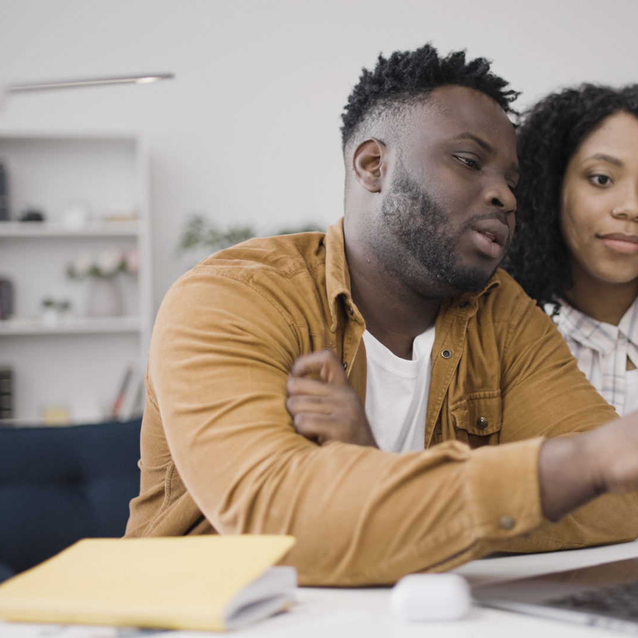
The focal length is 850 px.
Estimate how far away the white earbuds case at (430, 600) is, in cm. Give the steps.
Edge pixels: (390, 599), (471, 597)
True size ≈ 6.1 cm
Apparent size = √((471 − 390)² + (599 − 597)²) = 81 px
Distance from the camera = focal length × true size ÷ apparent size = 850 × 6.1 ÷ 81 = 64.0 cm
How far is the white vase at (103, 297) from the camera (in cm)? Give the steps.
Edge pixels: (105, 277), (105, 316)
True size ≈ 18.5 cm
Apparent size = 316 − 277 = 39 px
Distance from the camera = focal length × true size ÷ apparent size = 850 × 18.5 ÷ 39 = 403.2 cm
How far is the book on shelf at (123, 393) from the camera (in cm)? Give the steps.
Edge pixels: (132, 365), (114, 420)
True size ≈ 26.3 cm
Apparent size = √((132 − 114)² + (420 − 365)²) = 58 px
Distance from the camera = focal length × true size ÷ apparent size = 850 × 26.3 ÷ 58 = 385.4 cm
